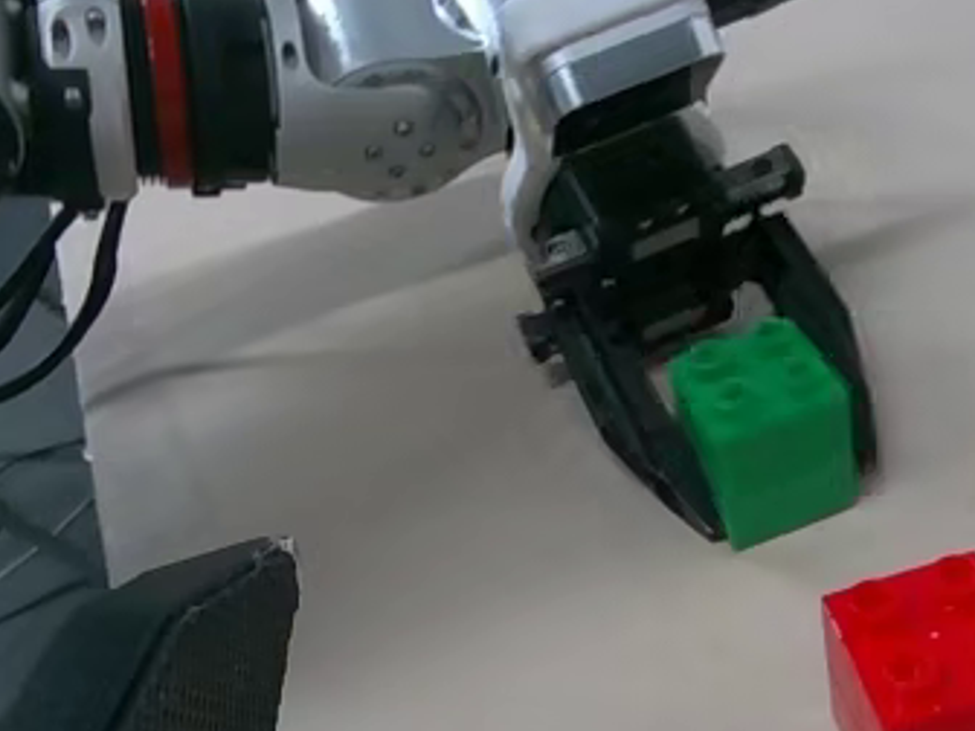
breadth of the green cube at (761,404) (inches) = 1.3
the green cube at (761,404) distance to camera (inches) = 9.7
